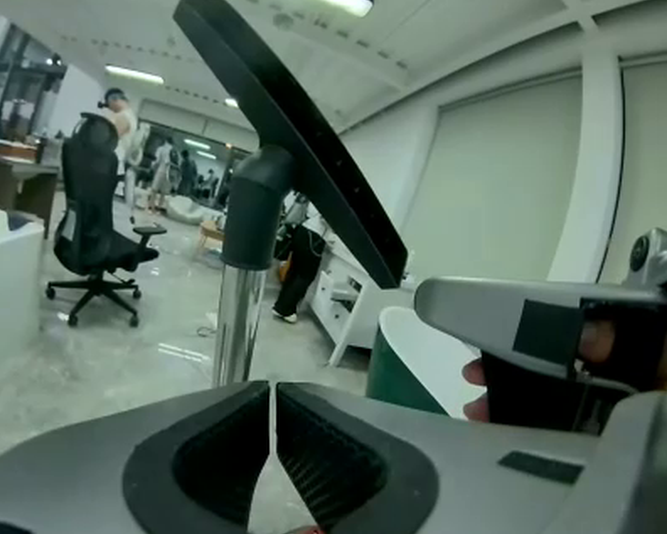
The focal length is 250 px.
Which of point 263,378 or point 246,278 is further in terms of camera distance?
point 263,378

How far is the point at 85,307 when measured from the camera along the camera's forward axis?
43.31 inches

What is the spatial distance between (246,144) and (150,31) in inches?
100.30

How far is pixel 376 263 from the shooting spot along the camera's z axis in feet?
0.688

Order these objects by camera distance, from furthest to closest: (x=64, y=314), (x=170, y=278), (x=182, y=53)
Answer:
(x=182, y=53)
(x=170, y=278)
(x=64, y=314)

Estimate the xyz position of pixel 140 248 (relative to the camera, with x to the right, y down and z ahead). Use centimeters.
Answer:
(-109.1, -10.2, 118.2)

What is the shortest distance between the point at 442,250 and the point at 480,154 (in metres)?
0.875

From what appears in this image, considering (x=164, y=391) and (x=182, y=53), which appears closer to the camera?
(x=164, y=391)

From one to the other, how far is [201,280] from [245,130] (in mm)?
3366

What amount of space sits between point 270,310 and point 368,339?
98.1 centimetres

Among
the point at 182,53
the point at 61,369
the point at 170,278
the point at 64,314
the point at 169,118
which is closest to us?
the point at 61,369

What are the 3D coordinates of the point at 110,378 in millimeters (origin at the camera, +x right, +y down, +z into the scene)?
(-981, 536, 825)

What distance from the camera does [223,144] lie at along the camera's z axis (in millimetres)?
4232

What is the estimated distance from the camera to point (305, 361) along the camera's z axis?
1.823 metres

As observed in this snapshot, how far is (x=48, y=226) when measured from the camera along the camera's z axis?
4.698 feet

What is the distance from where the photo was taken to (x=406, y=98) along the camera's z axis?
9.493ft

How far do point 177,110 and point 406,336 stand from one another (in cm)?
530.1

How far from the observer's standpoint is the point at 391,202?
106.49 inches

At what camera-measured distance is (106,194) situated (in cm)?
88.8

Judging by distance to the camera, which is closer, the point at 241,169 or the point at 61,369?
the point at 241,169

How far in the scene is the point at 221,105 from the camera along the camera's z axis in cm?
397.5

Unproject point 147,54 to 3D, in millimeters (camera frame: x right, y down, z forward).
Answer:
(-2900, -3639, 2710)

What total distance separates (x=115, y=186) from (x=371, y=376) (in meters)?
1.537
